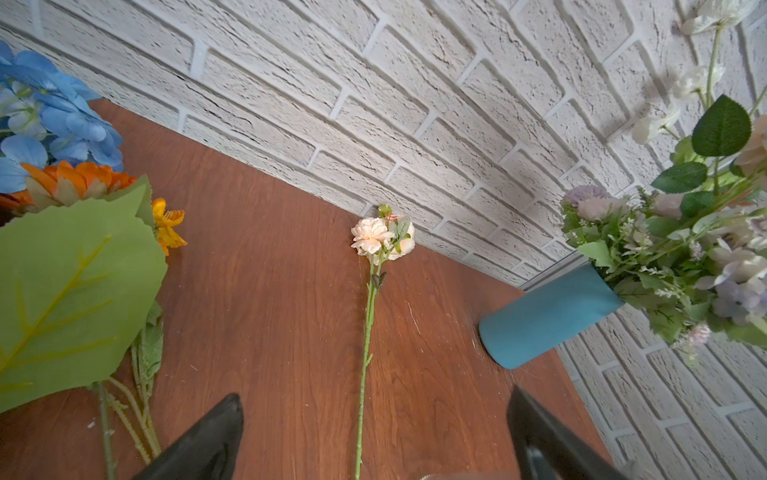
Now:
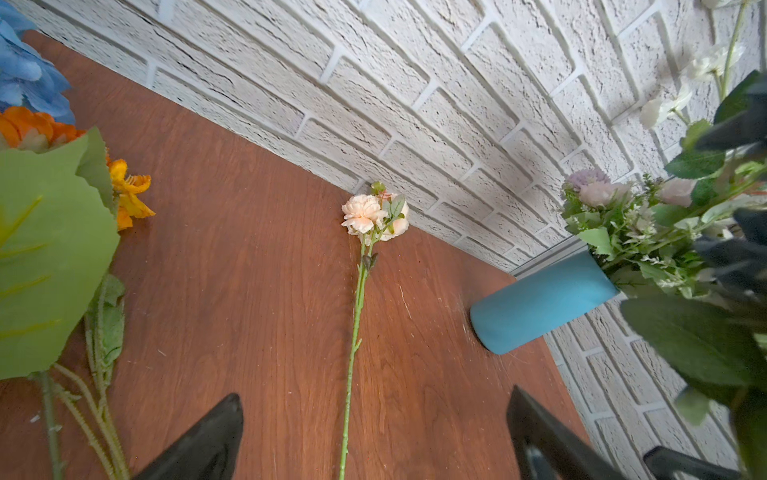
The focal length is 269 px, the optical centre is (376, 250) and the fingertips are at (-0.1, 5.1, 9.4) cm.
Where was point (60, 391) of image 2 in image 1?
[112, 400]
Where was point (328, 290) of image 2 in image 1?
[340, 308]
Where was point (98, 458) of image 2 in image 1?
[143, 460]
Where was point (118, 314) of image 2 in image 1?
[158, 333]
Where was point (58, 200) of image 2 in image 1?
[122, 237]
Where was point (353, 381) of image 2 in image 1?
[366, 394]
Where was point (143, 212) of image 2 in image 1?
[177, 242]
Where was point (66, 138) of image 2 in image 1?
[121, 184]
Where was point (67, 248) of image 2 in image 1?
[128, 276]
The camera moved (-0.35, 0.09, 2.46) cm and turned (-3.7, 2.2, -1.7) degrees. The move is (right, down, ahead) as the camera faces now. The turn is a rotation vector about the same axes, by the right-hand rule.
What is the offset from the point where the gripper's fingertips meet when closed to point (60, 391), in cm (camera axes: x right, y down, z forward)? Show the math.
Match in image 1: (112, 400)
Lens distortion: small
With the camera's turn undone = (112, 400) rotated by (3.7, -2.2, 1.7) degrees = (96, 375)
Disparity in x = 96 - 60 = 36 px
Pixels from centre = 96 - 376 = -280 px
Depth = (focal length × move right - pixels from centre × move ahead) / disparity = (269 × (-0.35) - (-280) × 2.46) / 36 = (-94.15 - (-688.8)) / 36 = 594.65 / 36 = 16.5 cm
Right of the camera ≈ -19.5 cm
Down from the camera ≈ 8.1 cm
Offset = (right, down, depth) - fingertips = (-19.5, 8.1, 16.5) - (-0.1, 5.1, 9.4) = (-19.4, 3.0, 7.1) cm
Between the fingers? no
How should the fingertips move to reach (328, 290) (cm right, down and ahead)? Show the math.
Match in image 1: (340, 308)
Lens distortion: small
With the camera's turn undone = (340, 308) rotated by (3.7, -2.2, 1.7) degrees = (328, 289)
Disparity in y = 289 - 290 = -1 px, too small to triangulate
Estimated depth ≈ 34.4 cm
Right of the camera ≈ -6.1 cm
Down from the camera ≈ 4.8 cm
Offset = (right, down, depth) - fingertips = (-6.1, 4.8, 34.4) - (-0.1, 5.1, 9.4) = (-6.0, -0.3, 25.0) cm
Between the fingers? no
